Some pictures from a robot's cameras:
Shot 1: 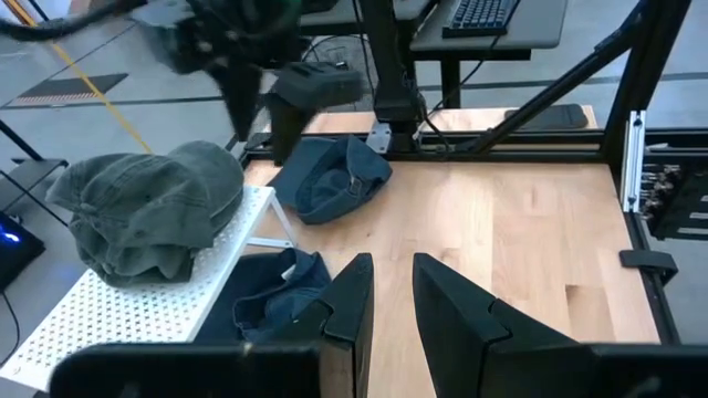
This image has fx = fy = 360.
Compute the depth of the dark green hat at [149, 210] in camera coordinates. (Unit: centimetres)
40.5 cm
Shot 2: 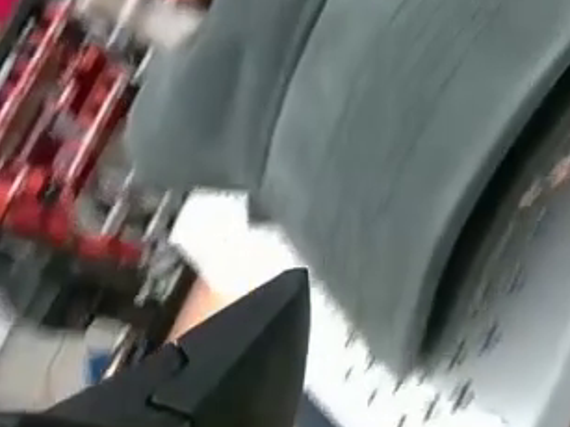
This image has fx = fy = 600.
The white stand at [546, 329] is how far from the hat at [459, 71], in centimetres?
6.3 cm
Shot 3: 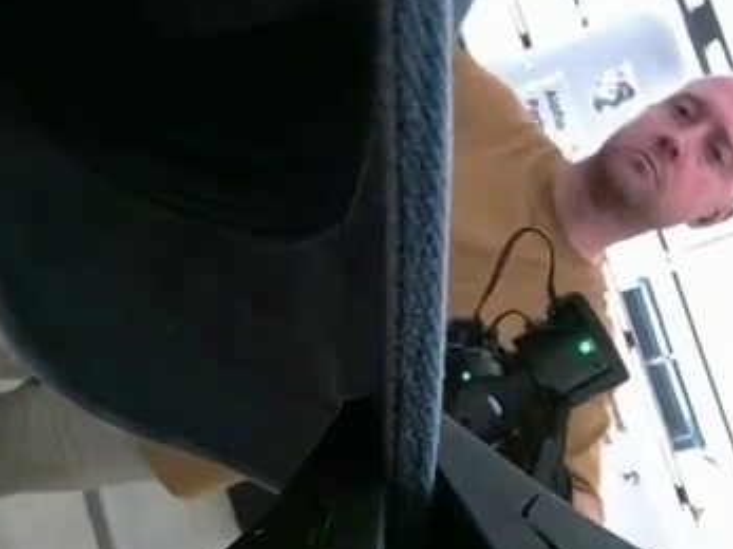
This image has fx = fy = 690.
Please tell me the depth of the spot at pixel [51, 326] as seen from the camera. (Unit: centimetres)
15.4 cm
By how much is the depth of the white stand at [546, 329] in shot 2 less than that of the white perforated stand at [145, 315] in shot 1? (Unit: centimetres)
28.7 cm
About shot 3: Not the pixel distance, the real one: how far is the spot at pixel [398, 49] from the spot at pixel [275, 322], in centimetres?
7.6 cm
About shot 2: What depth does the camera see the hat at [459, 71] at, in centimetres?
13.3 cm
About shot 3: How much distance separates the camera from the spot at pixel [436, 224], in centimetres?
7.4 cm
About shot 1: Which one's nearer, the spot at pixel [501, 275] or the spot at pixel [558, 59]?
the spot at pixel [501, 275]
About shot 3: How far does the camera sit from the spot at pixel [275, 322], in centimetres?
13.5 cm
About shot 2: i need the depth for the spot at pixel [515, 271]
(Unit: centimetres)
14.9 cm
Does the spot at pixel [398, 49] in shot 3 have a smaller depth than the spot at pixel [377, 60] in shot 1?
yes
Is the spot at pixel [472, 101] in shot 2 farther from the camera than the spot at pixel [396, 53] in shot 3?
yes
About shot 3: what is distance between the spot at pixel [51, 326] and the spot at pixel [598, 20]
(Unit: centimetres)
290.0 cm
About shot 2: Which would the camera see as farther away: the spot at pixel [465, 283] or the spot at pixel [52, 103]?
the spot at pixel [52, 103]
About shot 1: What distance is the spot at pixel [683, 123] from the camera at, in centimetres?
187.6 cm
